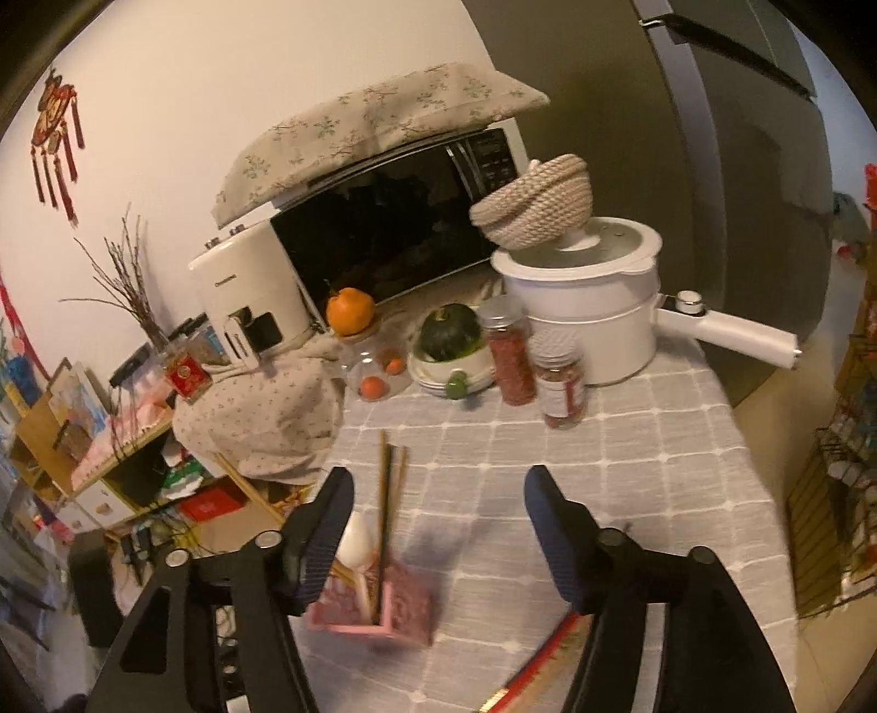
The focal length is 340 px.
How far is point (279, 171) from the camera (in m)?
0.410
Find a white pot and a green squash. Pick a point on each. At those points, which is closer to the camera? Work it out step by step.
White pot: at (601, 271), depth: about 31.7 cm
Green squash: at (449, 333), depth: about 49.5 cm
Comparison: 31.7 < 49.5
Closer: white pot
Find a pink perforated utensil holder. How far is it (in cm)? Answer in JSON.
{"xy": [406, 615], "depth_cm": 23.4}
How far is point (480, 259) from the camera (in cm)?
59.8
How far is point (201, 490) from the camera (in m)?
0.861
